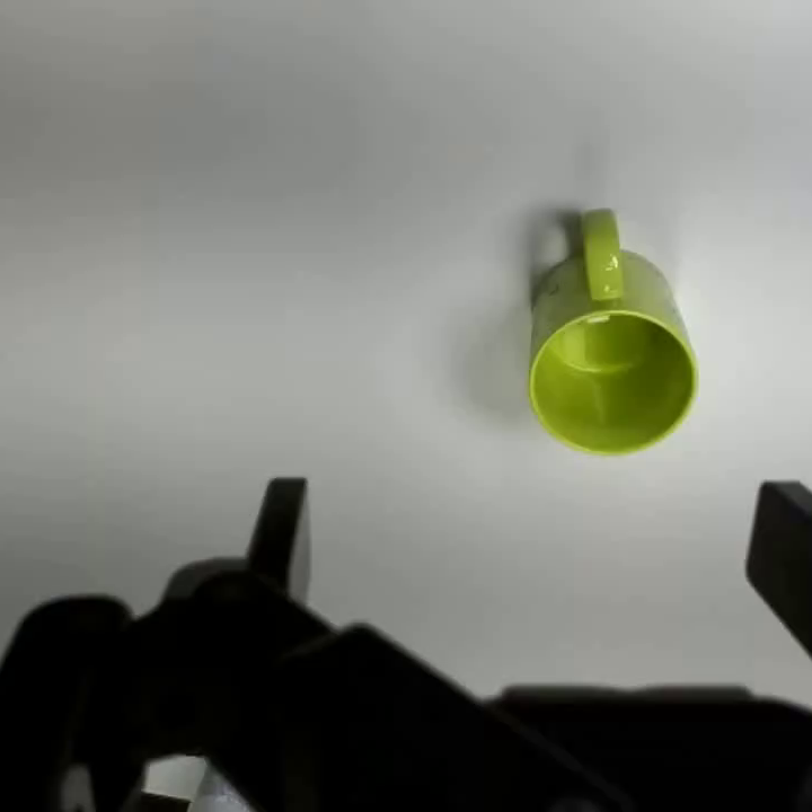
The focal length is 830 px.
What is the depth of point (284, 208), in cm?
51.0
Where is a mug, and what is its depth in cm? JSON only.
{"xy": [614, 359], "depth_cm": 52.0}
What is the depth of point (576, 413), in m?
0.48
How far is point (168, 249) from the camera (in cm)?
53.7
